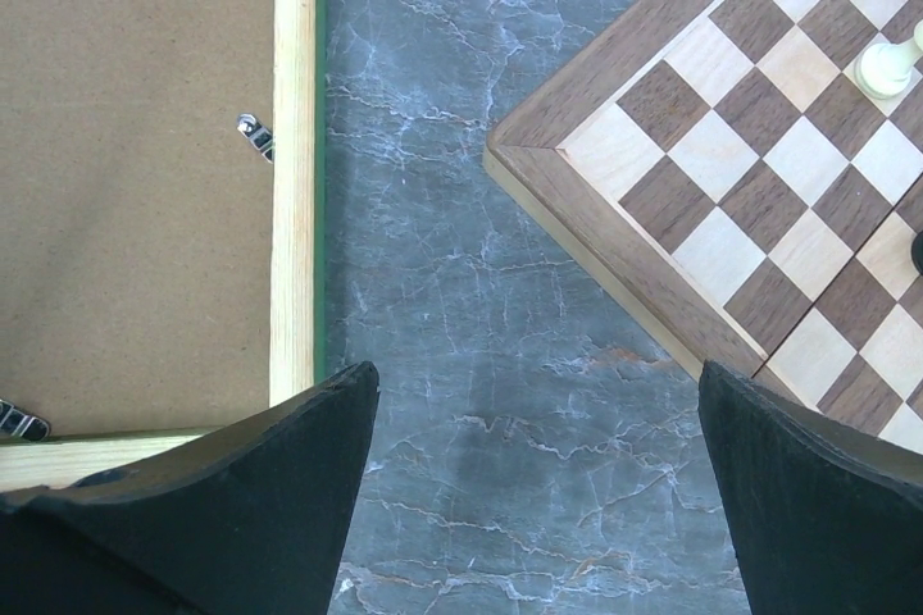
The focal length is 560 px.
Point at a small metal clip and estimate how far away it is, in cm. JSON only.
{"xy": [258, 135], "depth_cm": 21.2}
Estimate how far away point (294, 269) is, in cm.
20.3
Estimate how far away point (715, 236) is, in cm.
22.7
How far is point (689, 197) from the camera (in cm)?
22.7
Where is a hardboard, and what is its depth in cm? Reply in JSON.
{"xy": [137, 178], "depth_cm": 20.5}
